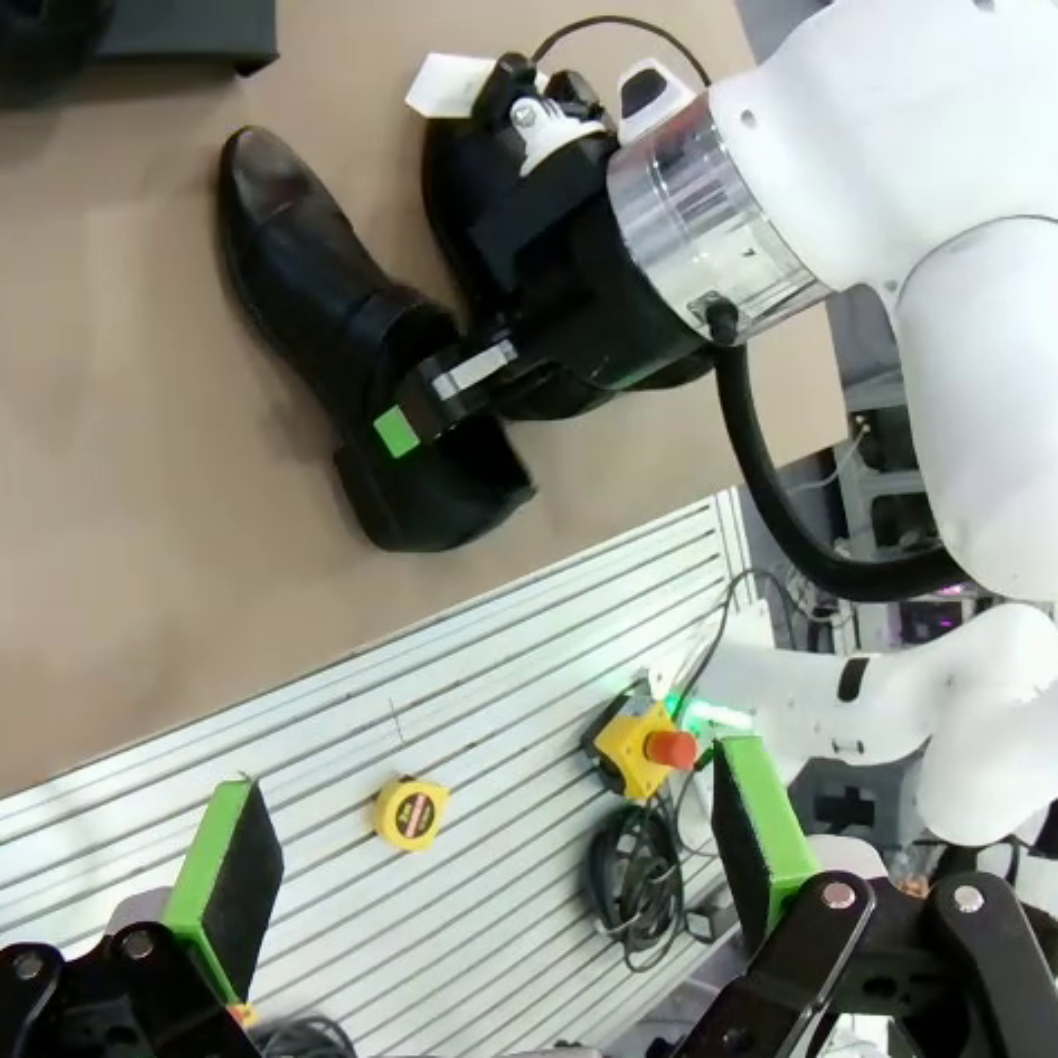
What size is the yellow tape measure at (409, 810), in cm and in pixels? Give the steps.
True size ≈ 5.7 cm
Opposite edges: (399, 846), (418, 781)
Size in pixels = √((418 - 399)² + (846 - 781)²) = 68 px
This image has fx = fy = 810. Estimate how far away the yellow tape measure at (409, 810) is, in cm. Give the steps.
Distance = focal length · true size / size in pixels = 810 · 5.7 / 68 = 67.9 cm
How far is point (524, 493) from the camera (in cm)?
49.5
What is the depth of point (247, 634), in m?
0.46
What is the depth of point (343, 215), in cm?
44.7
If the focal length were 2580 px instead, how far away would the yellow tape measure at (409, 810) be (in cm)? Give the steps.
Distance = focal length · true size / size in pixels = 2580 · 5.7 / 68 = 216.3 cm
